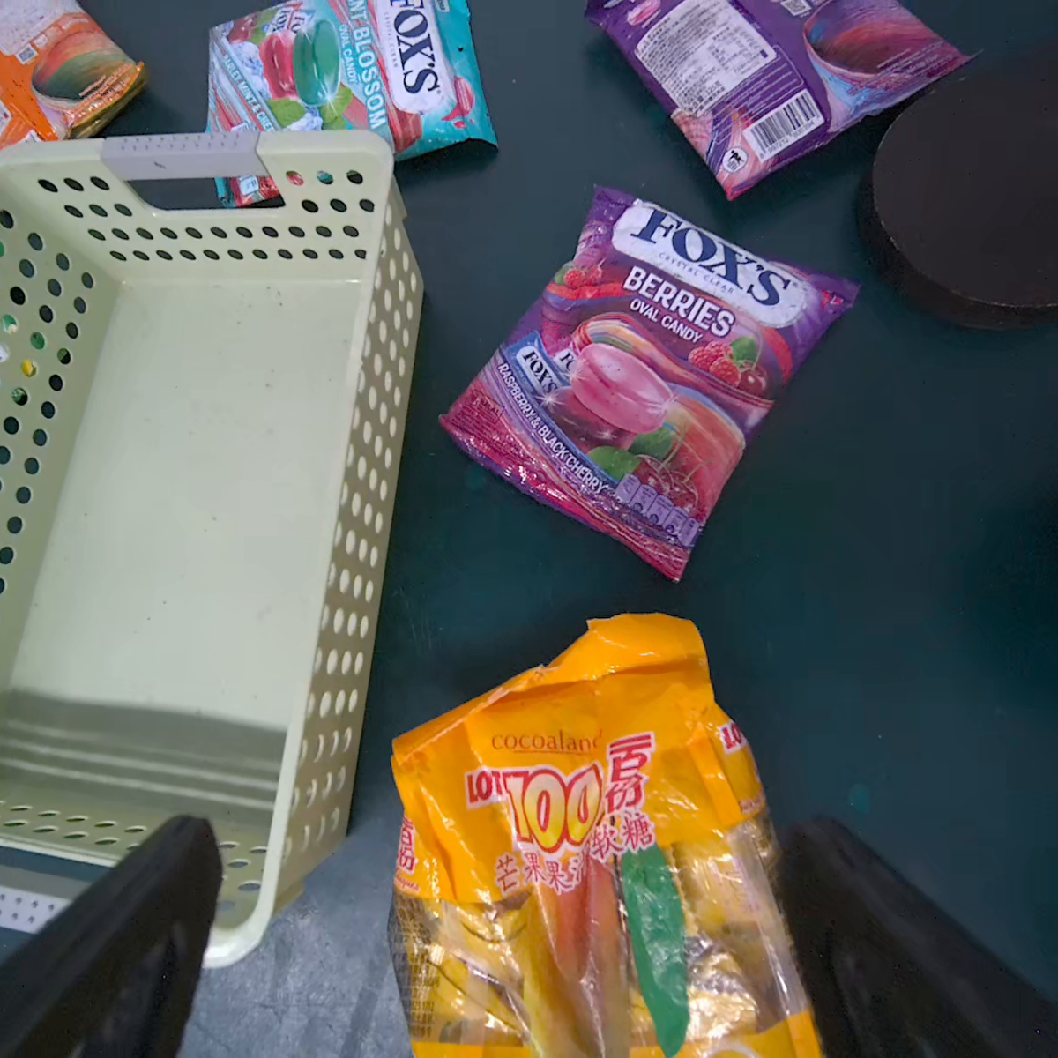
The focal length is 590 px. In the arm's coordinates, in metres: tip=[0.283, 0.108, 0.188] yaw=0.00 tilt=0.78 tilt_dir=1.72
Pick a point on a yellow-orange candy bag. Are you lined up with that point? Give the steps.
Yellow-orange candy bag: at (584, 927)
Where the gripper would land if lowered vertically: (538, 780)
Offset right in the picture ≈ 0.015 m
Offset up in the picture ≈ -0.044 m
Picture right, in the arm's axes = (cos(yaw), sin(yaw)) = (cos(0.00), sin(0.00)) = (1.000, 0.000)
Picture up, in the arm's axes = (-sin(yaw), cos(yaw)) = (0.000, 1.000)
Move = offset right × picture right + offset up × picture up = 0.015 × (1.000, 0.000) + (-0.044) × (0.000, 1.000) = (0.015, -0.044) m
Goal = tip + move = (0.283, 0.108) + (0.015, -0.044) = (0.298, 0.064) m
Length of the move = √(0.015² + (-0.044)²) = 0.046 m
Lined up (within 0.02 m)? 0.046 ≥ 0.02, so no
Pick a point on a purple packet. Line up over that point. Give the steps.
Purple packet: at (743, 63)
Where the gripper would land if lowered vertically: (538, 780)
Offset right in the picture ≈ 0.114 m
Offset up in the picture ≈ 0.336 m
Picture right, in the arm's axes = (cos(yaw), sin(yaw)) = (cos(0.00), sin(0.00)) = (1.000, 0.000)
Picture up, in the arm's axes = (-sin(yaw), cos(yaw)) = (0.000, 1.000)
Move = offset right × picture right + offset up × picture up = 0.114 × (1.000, 0.000) + 0.336 × (0.000, 1.000) = (0.114, 0.336) m
Goal = tip + move = (0.283, 0.108) + (0.114, 0.336) = (0.397, 0.444) m
Length of the move = √(0.114² + 0.336²) = 0.355 m
Lined up to begin with (within 0.02 m)? 0.355 ≥ 0.02, so no
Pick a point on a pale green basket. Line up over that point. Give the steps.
Pale green basket: at (85, 659)
Where the gripper would land if lowered vertically: (538, 780)
Offset right in the picture ≈ -0.233 m
Offset up in the picture ≈ 0.044 m
Picture right, in the arm's axes = (cos(yaw), sin(yaw)) = (cos(0.00), sin(0.00)) = (1.000, 0.000)
Picture up, in the arm's axes = (-sin(yaw), cos(yaw)) = (0.000, 1.000)
Move = offset right × picture right + offset up × picture up = -0.233 × (1.000, 0.000) + 0.044 × (0.000, 1.000) = (-0.233, 0.044) m
Goal = tip + move = (0.283, 0.108) + (-0.233, 0.044) = (0.050, 0.152) m
Length of the move = √((-0.233)² + 0.044²) = 0.237 m
Lined up to begin with (within 0.02 m)? 0.237 ≥ 0.02, so no
